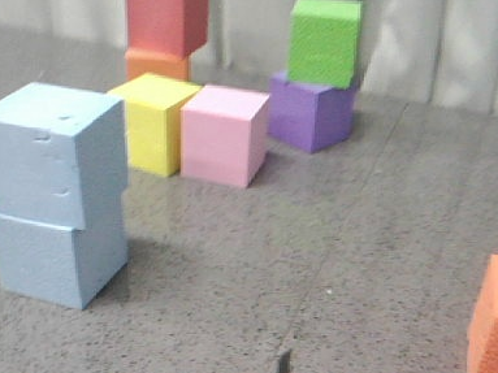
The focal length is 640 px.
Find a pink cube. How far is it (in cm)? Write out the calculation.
Location: (225, 118)
Edge pixels: (220, 182), (227, 87)
Size in pixels = √((227 − 220)² + (182 − 87)²) = 95 px
Physical size ≈ 8.4 cm
Distance from the camera = focal length × physical size ÷ size in pixels = 640 × 8.4 ÷ 95 = 56.6 cm
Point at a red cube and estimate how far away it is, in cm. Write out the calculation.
Location: (168, 8)
Edge pixels: (128, 17), (207, 17)
Size in pixels = 207 − 128 = 79 px
Physical size ≈ 7.8 cm
Distance from the camera = focal length × physical size ÷ size in pixels = 640 × 7.8 ÷ 79 = 63.2 cm
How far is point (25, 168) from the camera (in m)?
0.36
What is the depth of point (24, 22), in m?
0.88
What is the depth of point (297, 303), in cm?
42.3
